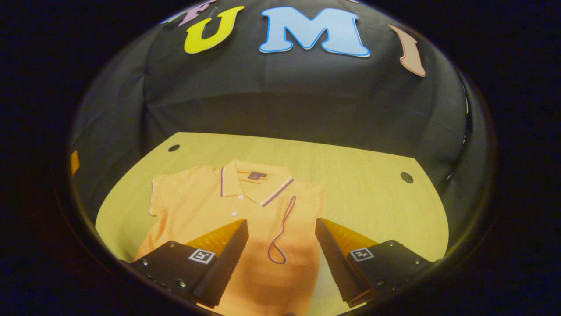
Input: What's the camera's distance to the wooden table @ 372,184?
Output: 28 centimeters
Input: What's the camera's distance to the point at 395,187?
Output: 27 centimeters
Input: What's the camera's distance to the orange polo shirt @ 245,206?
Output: 24 centimeters
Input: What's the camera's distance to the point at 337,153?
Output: 40 centimeters
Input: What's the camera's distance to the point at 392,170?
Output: 32 centimeters
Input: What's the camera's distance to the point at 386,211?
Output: 22 centimeters
